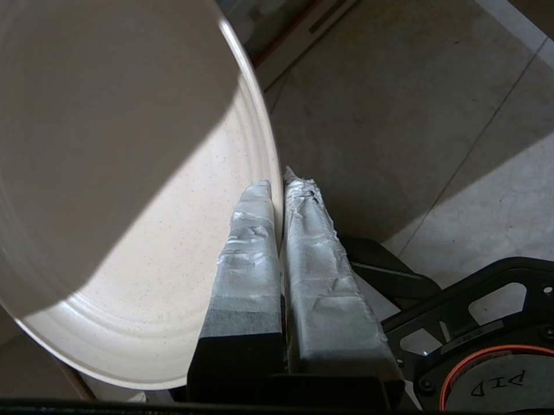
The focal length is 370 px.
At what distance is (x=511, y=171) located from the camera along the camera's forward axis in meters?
0.618

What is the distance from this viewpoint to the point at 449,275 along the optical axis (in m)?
0.684

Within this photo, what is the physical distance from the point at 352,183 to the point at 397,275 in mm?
244

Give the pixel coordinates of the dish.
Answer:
(79,191)

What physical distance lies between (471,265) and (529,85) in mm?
301

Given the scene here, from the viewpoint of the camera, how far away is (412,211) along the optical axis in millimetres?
676

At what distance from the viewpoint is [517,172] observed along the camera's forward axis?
61.4 cm

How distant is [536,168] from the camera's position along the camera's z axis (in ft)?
1.989

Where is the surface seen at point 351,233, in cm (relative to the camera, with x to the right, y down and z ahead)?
(13.8, 5.0, 71.8)

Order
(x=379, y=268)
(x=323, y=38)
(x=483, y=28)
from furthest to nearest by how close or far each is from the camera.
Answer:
(x=323, y=38) → (x=483, y=28) → (x=379, y=268)

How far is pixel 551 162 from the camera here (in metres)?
0.599

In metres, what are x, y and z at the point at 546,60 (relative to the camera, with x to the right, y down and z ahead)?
(0.393, -0.216, 0.573)

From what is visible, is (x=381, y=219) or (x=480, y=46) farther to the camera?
(x=381, y=219)

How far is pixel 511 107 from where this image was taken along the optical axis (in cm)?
59.8

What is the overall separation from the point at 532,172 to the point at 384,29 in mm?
327

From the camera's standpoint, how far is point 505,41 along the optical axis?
22.92 inches

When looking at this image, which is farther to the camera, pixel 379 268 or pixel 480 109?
pixel 480 109

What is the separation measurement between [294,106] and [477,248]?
1.329ft
